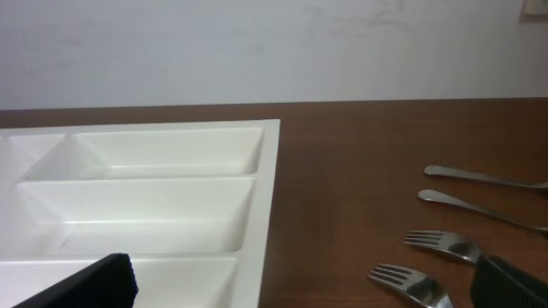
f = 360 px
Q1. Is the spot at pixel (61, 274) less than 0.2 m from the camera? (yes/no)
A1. no

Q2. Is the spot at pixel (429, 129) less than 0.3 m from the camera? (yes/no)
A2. no

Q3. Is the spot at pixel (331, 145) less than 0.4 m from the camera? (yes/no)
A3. no

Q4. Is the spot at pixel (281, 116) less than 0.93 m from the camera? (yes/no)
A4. yes

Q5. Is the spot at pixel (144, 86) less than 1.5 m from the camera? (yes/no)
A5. yes

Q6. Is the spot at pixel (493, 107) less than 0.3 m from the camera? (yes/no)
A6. no

